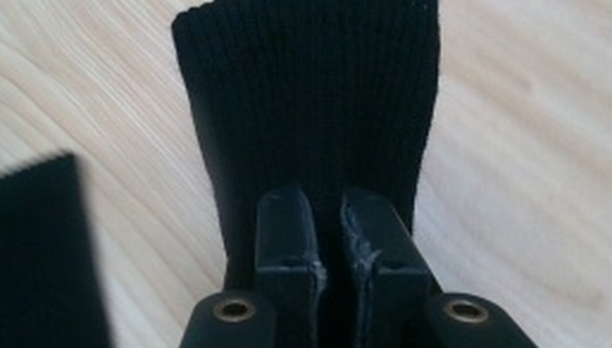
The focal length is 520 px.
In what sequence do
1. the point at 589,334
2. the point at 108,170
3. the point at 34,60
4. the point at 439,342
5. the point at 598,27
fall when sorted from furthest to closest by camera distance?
the point at 598,27 > the point at 34,60 > the point at 108,170 > the point at 589,334 > the point at 439,342

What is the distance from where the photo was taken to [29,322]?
0.173 meters

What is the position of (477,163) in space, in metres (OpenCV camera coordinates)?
(0.069, -0.004, 0.216)

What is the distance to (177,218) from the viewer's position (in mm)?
198

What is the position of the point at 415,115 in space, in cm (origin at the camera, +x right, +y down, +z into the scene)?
(2.5, -1.4, 12.5)

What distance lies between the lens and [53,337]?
0.562ft

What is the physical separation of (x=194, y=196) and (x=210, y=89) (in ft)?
0.294

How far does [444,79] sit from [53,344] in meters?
0.190

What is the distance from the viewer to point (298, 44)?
11.6 centimetres

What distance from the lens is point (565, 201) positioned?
20.8cm

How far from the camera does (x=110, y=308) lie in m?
0.180

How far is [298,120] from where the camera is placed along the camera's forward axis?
0.120 m

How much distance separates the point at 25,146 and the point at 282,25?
5.91 inches

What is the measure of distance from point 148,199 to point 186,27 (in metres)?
0.100

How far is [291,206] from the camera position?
0.098 m

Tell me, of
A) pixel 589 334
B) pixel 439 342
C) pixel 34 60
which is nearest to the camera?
pixel 439 342

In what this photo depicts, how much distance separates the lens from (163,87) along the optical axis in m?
0.229

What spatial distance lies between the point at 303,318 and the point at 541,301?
0.141 metres

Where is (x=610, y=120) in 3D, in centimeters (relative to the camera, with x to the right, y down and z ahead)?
(12.8, -2.2, 22.9)

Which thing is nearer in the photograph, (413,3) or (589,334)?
(413,3)

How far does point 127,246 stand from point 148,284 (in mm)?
18

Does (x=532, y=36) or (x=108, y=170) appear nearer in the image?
(x=108, y=170)
